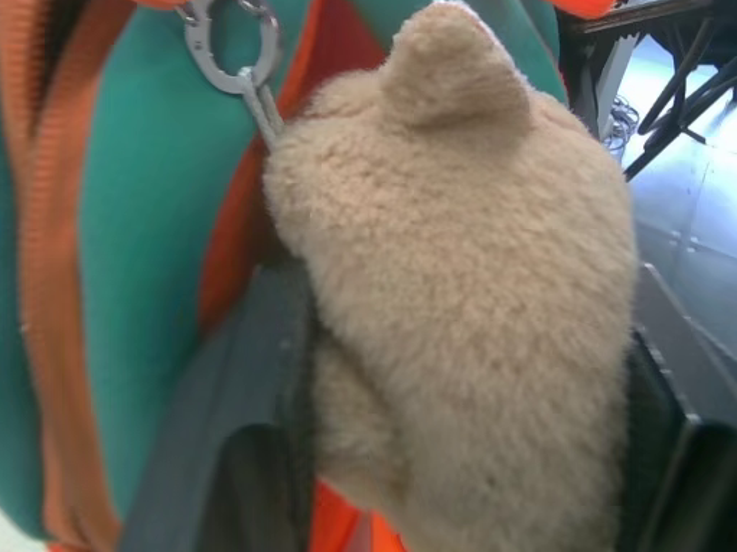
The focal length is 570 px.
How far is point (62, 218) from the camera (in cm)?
7.4
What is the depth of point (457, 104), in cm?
7.2
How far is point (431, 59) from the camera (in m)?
0.070
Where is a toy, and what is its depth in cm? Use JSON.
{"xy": [469, 293], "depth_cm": 6.7}
